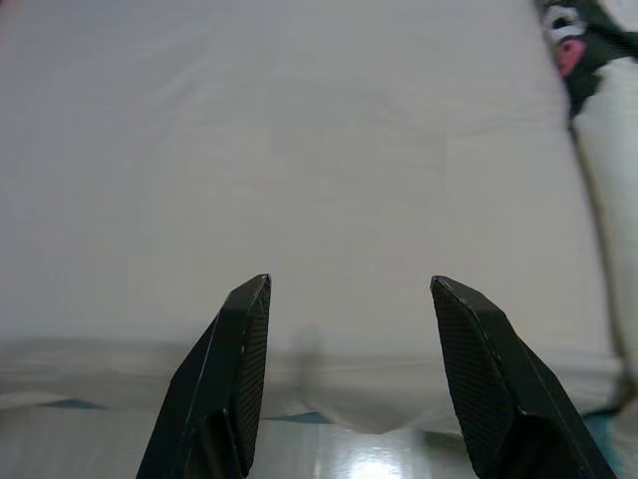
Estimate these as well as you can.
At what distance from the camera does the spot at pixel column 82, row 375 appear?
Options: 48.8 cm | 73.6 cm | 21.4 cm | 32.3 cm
32.3 cm
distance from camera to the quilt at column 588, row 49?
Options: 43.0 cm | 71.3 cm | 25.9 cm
43.0 cm
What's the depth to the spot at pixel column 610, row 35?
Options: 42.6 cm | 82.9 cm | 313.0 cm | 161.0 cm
42.6 cm
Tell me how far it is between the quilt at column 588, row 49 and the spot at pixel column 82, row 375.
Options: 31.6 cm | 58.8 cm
58.8 cm
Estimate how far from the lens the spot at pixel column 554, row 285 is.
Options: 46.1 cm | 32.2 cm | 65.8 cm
32.2 cm
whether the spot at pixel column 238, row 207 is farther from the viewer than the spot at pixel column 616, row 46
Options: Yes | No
No
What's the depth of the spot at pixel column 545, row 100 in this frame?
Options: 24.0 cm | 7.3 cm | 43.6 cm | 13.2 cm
43.6 cm
